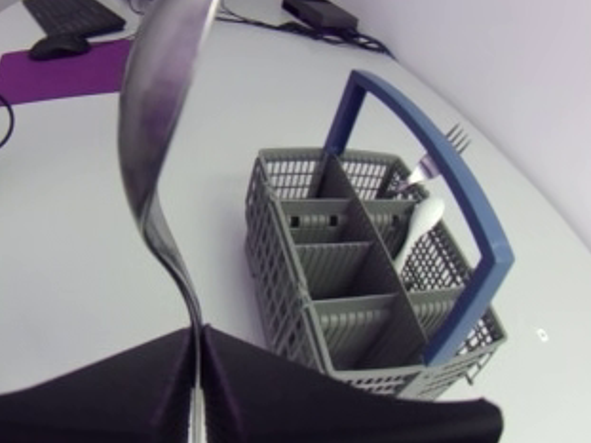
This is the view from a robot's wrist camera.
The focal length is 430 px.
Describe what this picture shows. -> A gripper holds a piece of metal cutlery above a white table, next to a divided basket with some utensils in it and computer gear in the background.
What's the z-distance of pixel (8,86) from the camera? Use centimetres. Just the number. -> 60.0
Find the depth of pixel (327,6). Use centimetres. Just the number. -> 109.5
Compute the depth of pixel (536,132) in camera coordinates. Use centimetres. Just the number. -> 71.6
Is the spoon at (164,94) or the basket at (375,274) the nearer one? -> spoon
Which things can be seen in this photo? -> Cutlery basket, spoons, fork, keyboard, mouse, mat, cables, gripper
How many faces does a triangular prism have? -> Five faces
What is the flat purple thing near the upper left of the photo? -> It looks like a mouse pad.
